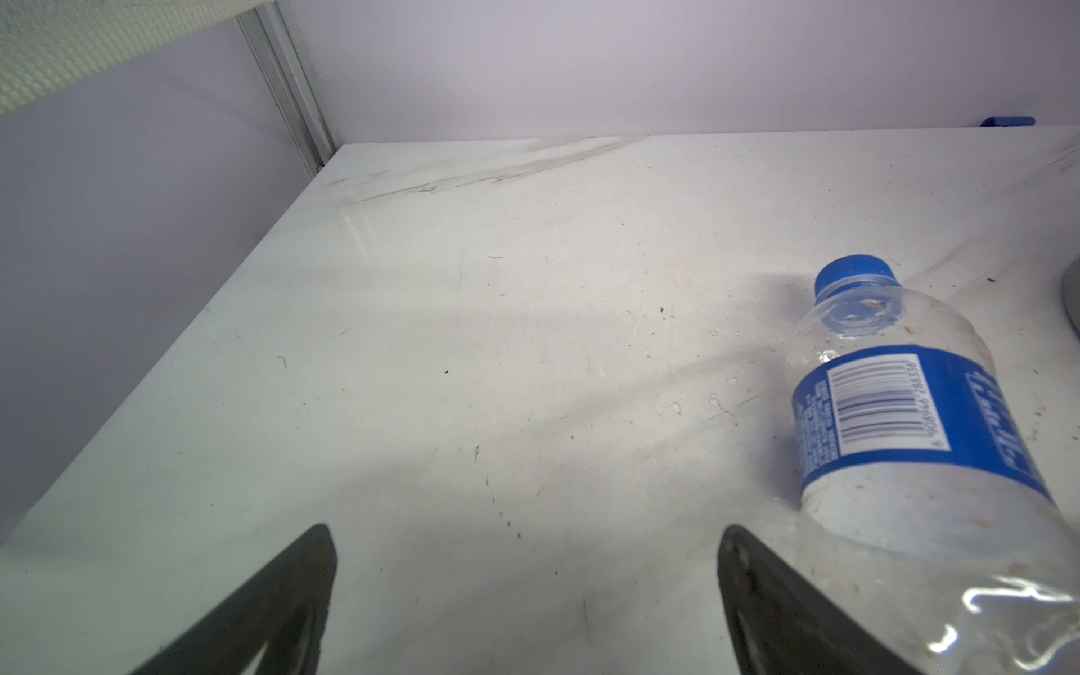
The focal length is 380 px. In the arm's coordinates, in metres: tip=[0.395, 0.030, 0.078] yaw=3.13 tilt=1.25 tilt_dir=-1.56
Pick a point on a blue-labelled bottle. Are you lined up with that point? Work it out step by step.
Blue-labelled bottle: pixel (939, 544)
Where the gripper would land if lowered vertically: (541, 608)
Gap right in the picture ≈ 0.103 m
Gap up in the picture ≈ 0.000 m
Picture right, in the arm's axes = (cos(yaw), sin(yaw)) = (cos(3.13), sin(3.13)) = (-1.000, 0.012)
Picture up, in the arm's axes = (-sin(yaw), cos(yaw)) = (-0.012, -1.000)
Move = gap right · picture right + gap up · picture up = 0.103 · (-1.000, 0.012) + 0.000 · (-0.012, -1.000) = (-0.103, 0.001) m
New position = tip + move = (0.395, 0.030) + (-0.103, 0.001) = (0.292, 0.031) m
Distance to move = √((-0.103)² + 0.001²) = 0.103 m
Lined up (within 0.02 m)? 0.103 ≥ 0.02, so no
